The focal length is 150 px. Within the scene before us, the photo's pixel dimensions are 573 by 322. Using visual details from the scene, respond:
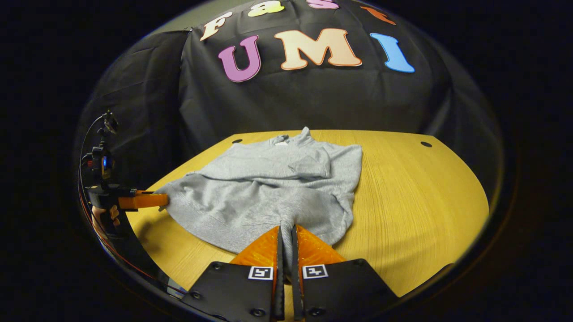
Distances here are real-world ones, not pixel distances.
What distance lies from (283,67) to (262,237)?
0.713 m

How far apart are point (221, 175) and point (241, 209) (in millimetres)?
127

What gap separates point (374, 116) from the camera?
538mm

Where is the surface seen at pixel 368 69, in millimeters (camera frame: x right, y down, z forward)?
(350, -466, 412)

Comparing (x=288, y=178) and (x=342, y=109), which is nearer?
(x=288, y=178)

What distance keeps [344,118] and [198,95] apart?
0.899 m

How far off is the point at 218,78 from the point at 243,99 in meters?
0.242

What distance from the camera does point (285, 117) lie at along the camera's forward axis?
68.7 centimetres

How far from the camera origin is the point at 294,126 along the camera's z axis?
0.702 m

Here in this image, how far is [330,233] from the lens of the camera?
16.5 centimetres

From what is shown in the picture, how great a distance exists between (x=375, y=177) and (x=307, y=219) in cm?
21.5

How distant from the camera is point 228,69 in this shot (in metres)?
0.583

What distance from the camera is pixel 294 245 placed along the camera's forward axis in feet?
0.334

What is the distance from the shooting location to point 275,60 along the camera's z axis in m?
0.505

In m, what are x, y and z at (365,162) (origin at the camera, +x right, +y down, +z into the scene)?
(0.211, -0.008, 0.346)

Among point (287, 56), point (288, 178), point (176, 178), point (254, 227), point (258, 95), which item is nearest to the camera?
point (254, 227)

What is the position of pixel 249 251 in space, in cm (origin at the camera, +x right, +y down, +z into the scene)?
(-2.9, 7.6, 8.9)

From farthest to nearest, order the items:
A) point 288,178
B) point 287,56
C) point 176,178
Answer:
point 287,56, point 176,178, point 288,178

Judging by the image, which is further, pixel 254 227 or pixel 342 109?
pixel 342 109

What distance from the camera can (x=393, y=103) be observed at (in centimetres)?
46.3

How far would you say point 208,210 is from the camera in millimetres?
226

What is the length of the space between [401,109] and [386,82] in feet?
0.536
